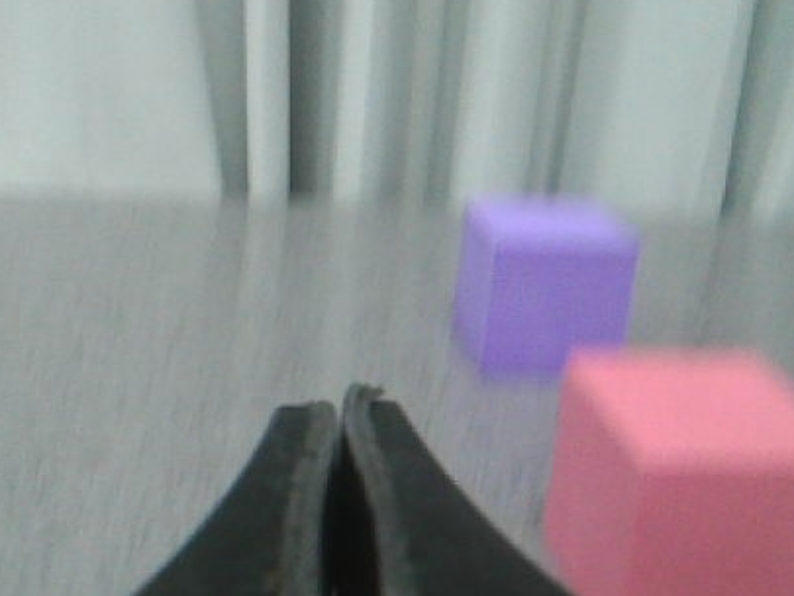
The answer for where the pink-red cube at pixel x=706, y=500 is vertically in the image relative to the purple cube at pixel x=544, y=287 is down.
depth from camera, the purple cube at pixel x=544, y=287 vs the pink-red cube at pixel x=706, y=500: farther
